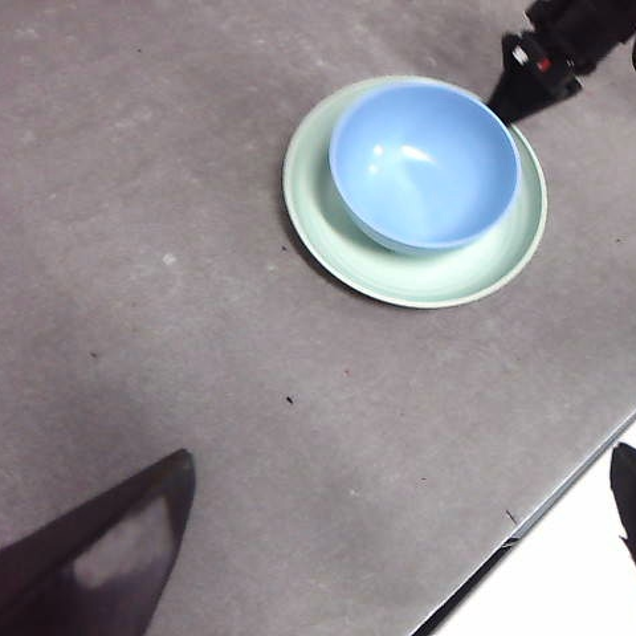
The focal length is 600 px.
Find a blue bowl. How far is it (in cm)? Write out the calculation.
Pixel: (425, 168)
Edges: (386, 86), (464, 242)
Size in the image = sqrt((464 - 386)^2 + (242 - 86)^2) = 174 px
Actual size ≈ 13.2 cm
Distance = focal length * actual size / size in the image = 600 * 13.2 / 174 = 45.5 cm
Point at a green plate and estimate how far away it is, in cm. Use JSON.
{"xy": [445, 278], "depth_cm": 45.3}
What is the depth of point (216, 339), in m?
0.398
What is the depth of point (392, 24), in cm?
61.5
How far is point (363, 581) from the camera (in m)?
0.341
